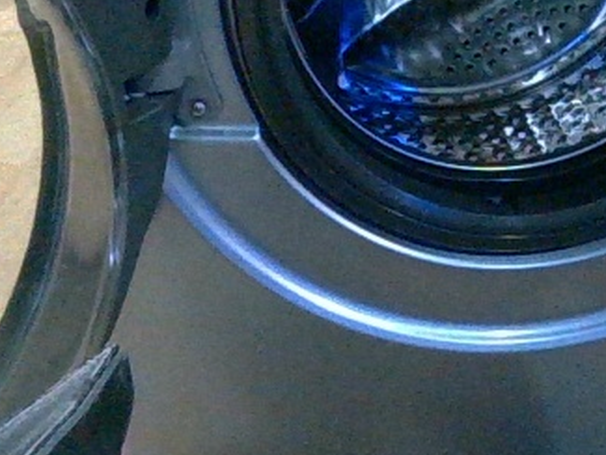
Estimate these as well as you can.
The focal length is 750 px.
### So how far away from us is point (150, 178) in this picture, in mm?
about 438 millimeters

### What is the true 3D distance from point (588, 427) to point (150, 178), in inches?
about 16.5 inches

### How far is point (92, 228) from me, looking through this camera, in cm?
about 34.3 centimeters

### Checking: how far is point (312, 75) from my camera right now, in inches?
about 19.4 inches

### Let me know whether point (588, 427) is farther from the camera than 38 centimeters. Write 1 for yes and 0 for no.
1

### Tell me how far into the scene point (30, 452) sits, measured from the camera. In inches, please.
about 3.1 inches

